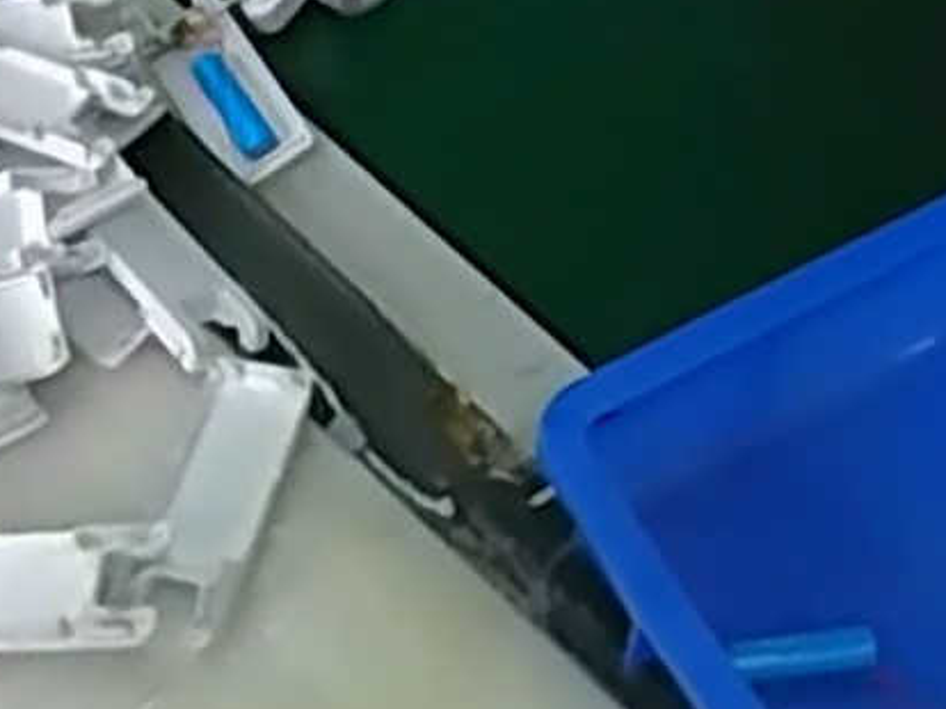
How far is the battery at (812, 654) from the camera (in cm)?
59.5
